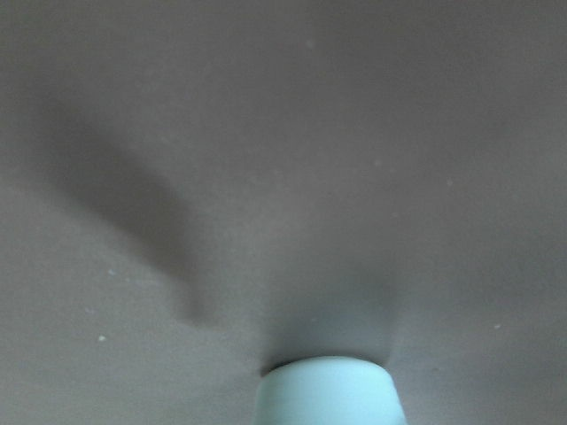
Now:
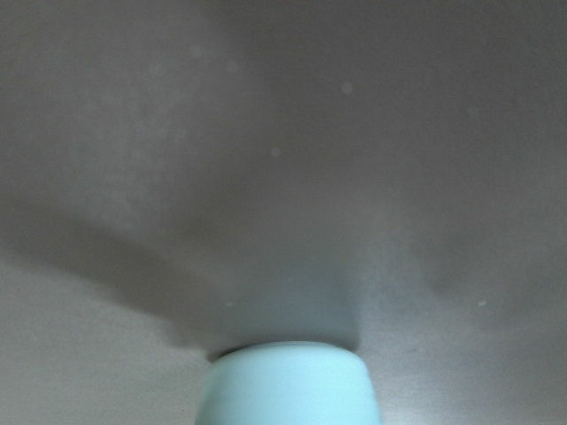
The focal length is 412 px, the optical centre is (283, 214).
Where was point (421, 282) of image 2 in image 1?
[457, 305]
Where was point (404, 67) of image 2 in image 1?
[483, 170]
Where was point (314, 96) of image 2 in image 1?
[430, 181]
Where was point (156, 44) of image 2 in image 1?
[358, 154]
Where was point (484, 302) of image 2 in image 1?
[499, 324]
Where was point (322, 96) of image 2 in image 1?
[435, 182]
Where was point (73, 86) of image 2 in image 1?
[301, 171]
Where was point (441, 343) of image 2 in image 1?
[459, 363]
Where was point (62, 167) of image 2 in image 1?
[263, 214]
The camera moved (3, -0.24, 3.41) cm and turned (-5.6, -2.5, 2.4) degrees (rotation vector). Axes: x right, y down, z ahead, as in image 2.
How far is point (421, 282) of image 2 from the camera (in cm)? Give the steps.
In image 1: (457, 305)
Lens distortion: small
With the camera's turn undone = (457, 305) rotated by (5.6, 2.5, -2.4) degrees = (478, 257)
Parallax in x = 478 − 421 = 57 px
Pixels from centre = 478 − 283 = 195 px
Depth = (focal length × move right − pixels from centre × move ahead) ÷ parallax = (412 × 3 − 195 × 3.41) ÷ 57 = (1236 − 664.95) ÷ 57 = 571.05 ÷ 57 = 10.0 cm
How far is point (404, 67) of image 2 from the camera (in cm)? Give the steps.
In image 1: (483, 170)
Lens distortion: small
With the camera's turn undone = (483, 170) rotated by (5.6, 2.5, -2.4) degrees = (506, 118)
Parallax in x = 506 − 404 = 102 px
Pixels from centre = 506 − 283 = 223 px
Depth = (focal length × move right − pixels from centre × move ahead) ÷ parallax = (412 × 3 − 223 × 3.41) ÷ 102 = (1236 − 760.43) ÷ 102 = 475.57 ÷ 102 = 4.7 cm
